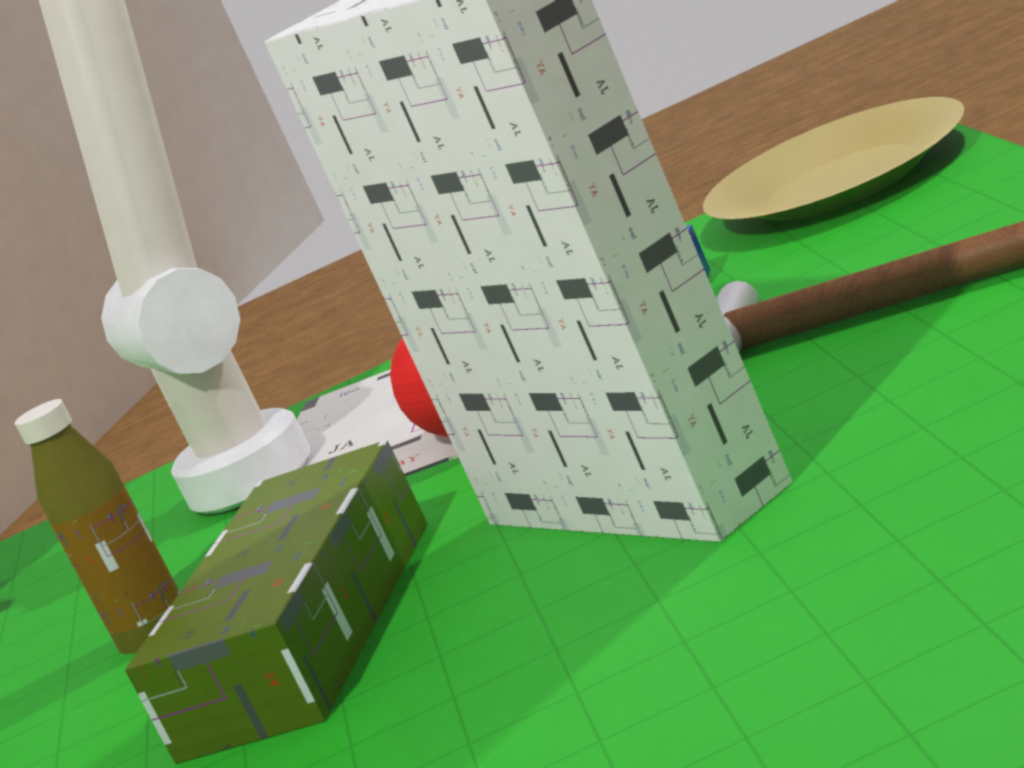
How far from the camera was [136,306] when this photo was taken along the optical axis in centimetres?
139.0

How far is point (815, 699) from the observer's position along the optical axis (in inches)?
34.24

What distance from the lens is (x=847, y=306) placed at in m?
1.260

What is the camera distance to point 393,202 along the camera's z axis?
1.110 metres

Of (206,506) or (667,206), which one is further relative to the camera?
(206,506)

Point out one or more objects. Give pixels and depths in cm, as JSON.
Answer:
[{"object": "plate", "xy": [835, 162], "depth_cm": 159.1}, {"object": "bottle", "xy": [97, 527], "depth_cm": 123.2}]

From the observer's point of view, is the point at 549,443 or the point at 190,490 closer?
the point at 549,443

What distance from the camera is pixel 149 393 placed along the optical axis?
544.5 cm

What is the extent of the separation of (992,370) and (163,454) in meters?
3.882

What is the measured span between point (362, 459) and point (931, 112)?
57.6 centimetres

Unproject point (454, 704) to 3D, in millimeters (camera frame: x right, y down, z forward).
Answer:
(-27, 153, 1009)

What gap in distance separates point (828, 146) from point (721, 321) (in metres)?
0.595

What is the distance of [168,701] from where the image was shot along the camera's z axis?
3.499ft

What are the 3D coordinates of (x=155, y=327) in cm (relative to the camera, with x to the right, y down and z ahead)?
(-23.3, -3.7, 138.7)

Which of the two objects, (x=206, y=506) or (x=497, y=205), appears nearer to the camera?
(x=497, y=205)

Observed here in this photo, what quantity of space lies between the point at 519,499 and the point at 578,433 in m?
0.090

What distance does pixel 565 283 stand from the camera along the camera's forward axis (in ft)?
3.398

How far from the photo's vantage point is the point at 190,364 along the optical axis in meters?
1.401
